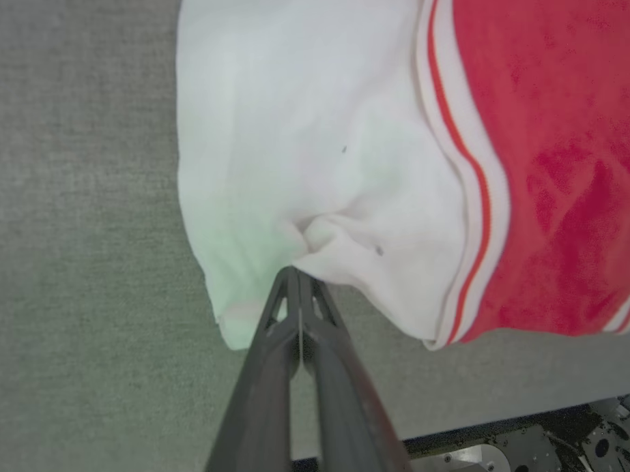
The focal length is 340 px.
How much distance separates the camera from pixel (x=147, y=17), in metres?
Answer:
That's 0.100 m.
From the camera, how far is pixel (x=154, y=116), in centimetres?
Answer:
About 10.4 cm from the camera.
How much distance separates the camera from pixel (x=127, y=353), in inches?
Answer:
The depth is 4.5 in.
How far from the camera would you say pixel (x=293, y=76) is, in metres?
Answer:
0.106 m or so.
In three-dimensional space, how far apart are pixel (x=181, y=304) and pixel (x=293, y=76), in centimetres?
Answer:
Best guess: 8.6 cm.
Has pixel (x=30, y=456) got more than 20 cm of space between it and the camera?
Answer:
no
